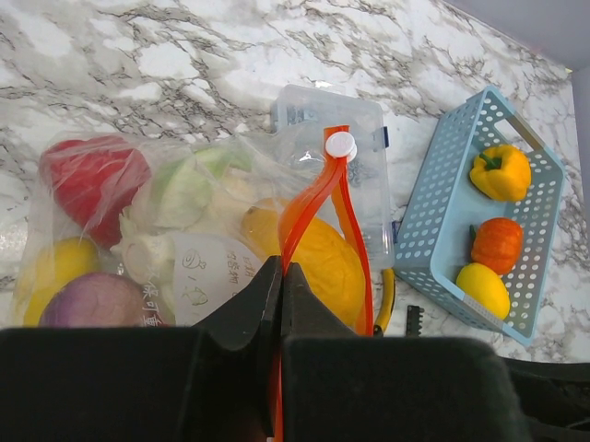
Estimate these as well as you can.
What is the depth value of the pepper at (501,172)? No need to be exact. 0.52m.
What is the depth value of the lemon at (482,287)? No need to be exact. 0.48m.
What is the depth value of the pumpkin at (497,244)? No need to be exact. 0.49m.
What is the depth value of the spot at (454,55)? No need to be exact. 0.60m.
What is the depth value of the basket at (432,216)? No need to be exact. 0.44m.
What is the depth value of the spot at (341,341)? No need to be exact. 0.03m.
